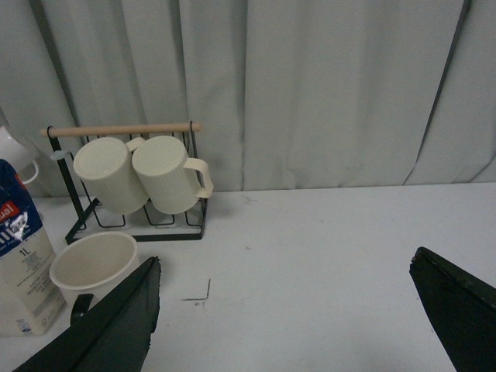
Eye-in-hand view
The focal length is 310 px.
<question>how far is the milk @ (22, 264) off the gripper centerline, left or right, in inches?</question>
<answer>left: 9.7</answer>
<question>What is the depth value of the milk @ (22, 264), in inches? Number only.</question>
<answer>12.7</answer>
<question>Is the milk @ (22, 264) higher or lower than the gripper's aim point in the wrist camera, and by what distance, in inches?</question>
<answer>down: 6.3</answer>
